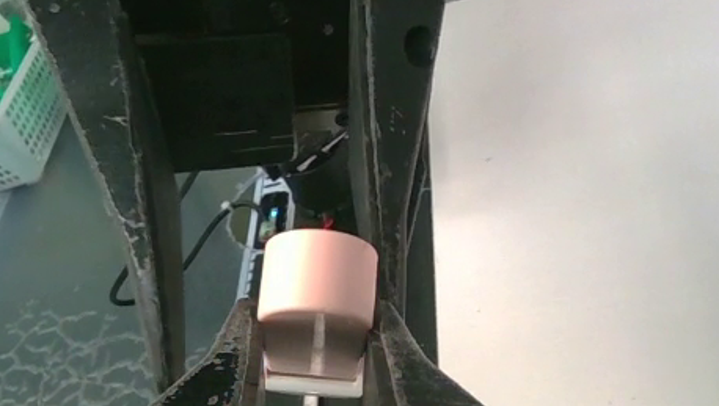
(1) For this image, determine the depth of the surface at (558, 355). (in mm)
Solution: The surface at (558, 355) sits about 448 mm away.
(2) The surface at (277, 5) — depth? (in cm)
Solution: Around 17.2 cm.
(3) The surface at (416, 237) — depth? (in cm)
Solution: I'd say 54.9 cm.
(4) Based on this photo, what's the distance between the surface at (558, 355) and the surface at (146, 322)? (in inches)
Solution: Approximately 13.8 in.
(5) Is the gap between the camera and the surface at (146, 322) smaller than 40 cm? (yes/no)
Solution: yes
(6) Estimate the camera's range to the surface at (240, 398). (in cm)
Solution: Looks like 9.1 cm.
